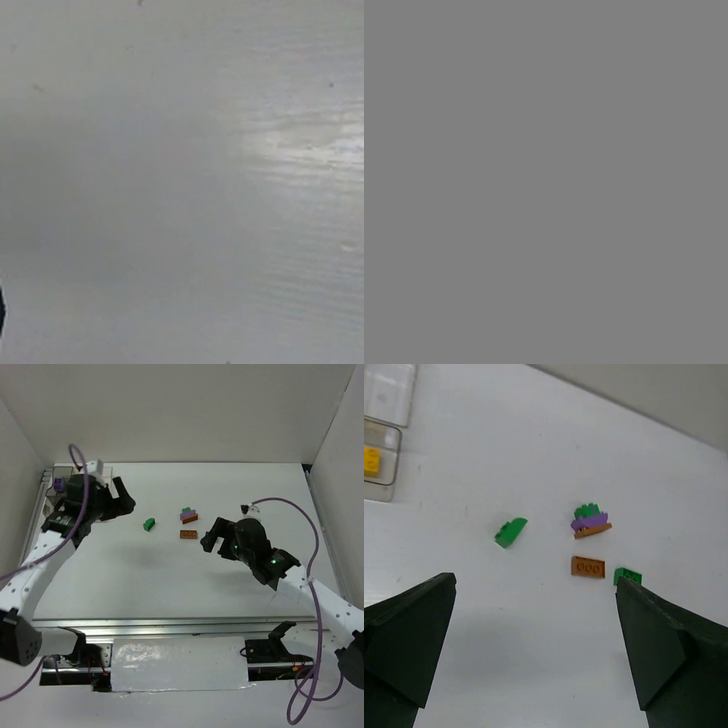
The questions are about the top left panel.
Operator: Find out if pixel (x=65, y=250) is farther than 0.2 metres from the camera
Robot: Yes.
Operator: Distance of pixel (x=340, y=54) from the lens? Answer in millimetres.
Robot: 299 millimetres.
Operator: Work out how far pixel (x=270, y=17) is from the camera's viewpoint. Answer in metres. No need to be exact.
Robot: 0.32 metres.
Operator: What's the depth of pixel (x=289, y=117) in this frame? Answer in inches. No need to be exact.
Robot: 12 inches.
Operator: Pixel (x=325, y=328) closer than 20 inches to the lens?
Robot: Yes.
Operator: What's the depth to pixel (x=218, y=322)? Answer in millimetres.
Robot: 333 millimetres.
